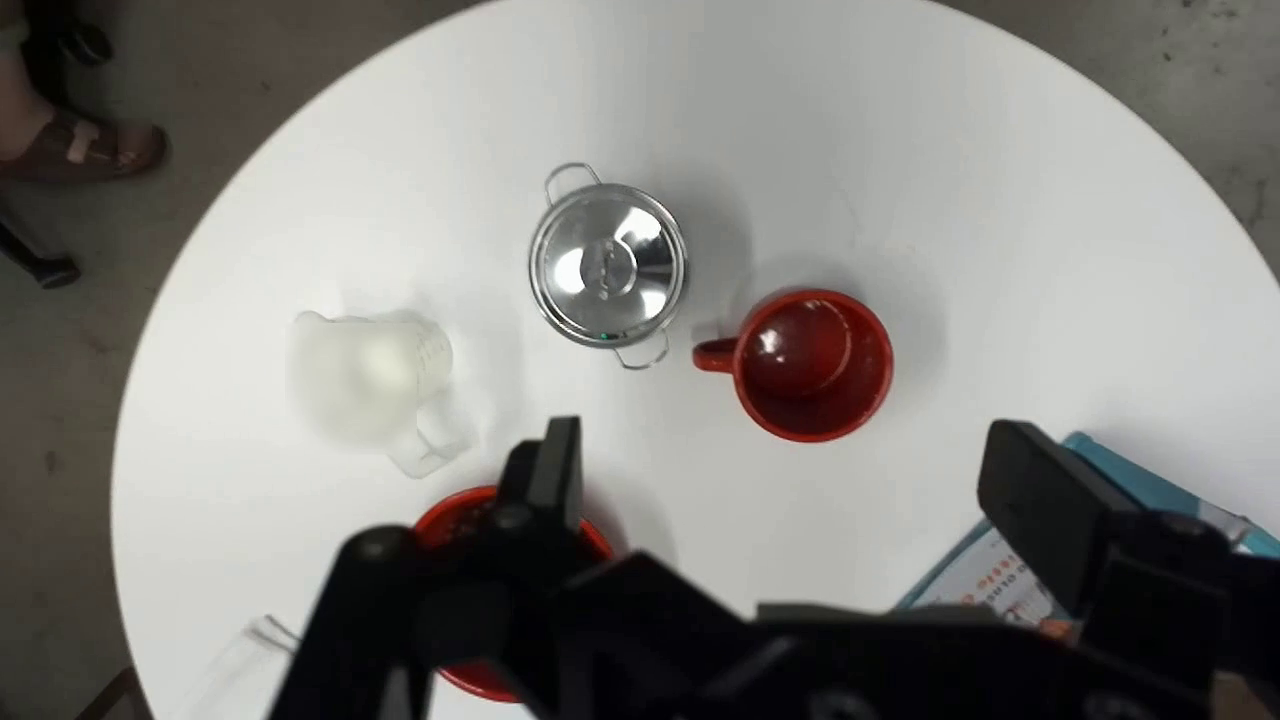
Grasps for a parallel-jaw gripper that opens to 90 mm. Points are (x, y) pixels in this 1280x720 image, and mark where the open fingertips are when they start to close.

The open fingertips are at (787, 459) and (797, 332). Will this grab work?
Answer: Yes

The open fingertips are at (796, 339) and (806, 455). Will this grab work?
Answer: Yes

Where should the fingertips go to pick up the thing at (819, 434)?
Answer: [[779, 449], [807, 333]]

